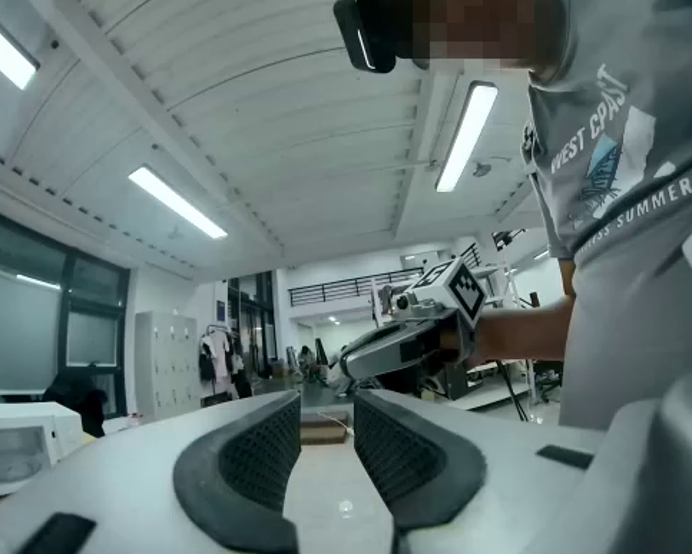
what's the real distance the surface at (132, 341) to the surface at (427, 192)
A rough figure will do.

about 15 ft

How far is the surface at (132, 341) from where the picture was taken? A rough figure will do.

about 7 ft

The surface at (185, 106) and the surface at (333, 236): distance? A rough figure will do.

about 9 ft

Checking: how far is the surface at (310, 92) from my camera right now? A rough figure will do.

about 4 ft

